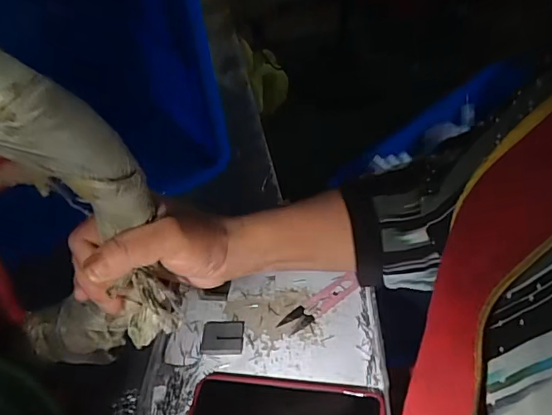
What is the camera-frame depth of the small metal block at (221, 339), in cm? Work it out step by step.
Edges: (201, 338), (243, 338)
Real size across the view ≈ 4.0 cm
Apparent size = 243 - 201 = 42 px
Focal length ≈ 500 px
Distance from the camera = focal length * real size / apparent size = 500 * 4.0 / 42 = 47.6 cm
